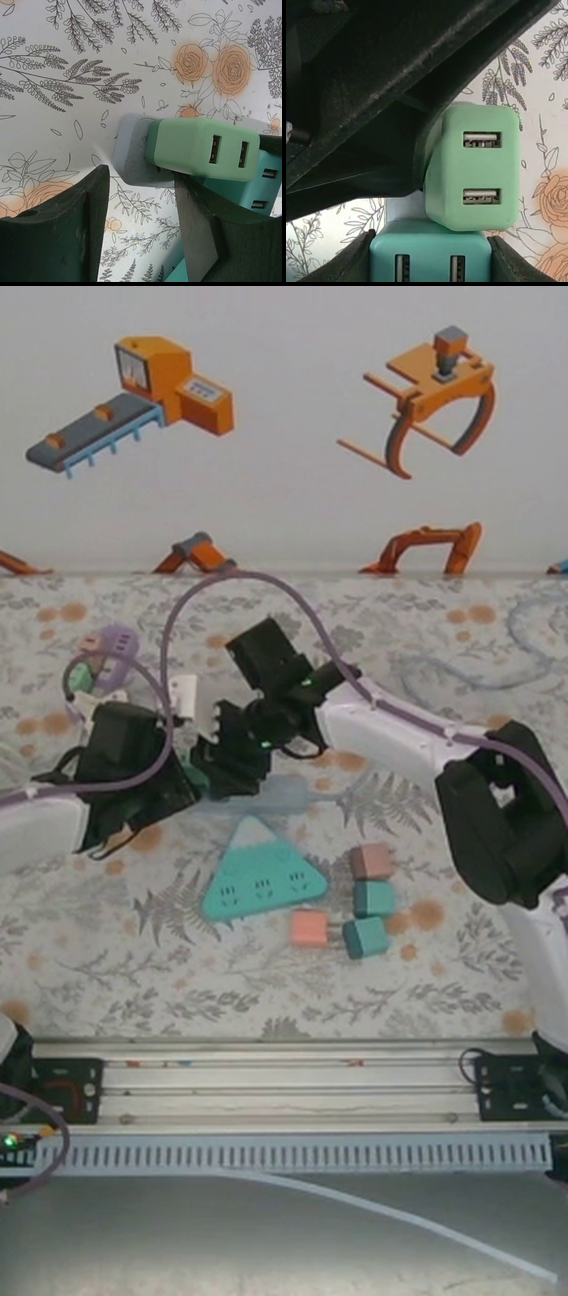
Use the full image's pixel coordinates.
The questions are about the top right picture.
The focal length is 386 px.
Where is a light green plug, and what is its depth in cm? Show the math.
Location: (471, 166)
Edge pixels: (471, 104), (471, 230)
Size in the image = 230 - 104 = 126 px
Physical size: about 4.0 cm
Distance = focal length * physical size / size in the image = 386 * 4.0 / 126 = 12.3 cm
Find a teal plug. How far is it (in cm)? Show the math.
Location: (430, 269)
Edge pixels: (370, 265), (490, 265)
Size in the image = 490 - 370 = 120 px
Physical size: about 3.8 cm
Distance = focal length * physical size / size in the image = 386 * 3.8 / 120 = 12.2 cm
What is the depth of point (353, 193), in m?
0.138
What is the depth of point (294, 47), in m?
0.077
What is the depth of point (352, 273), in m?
0.104
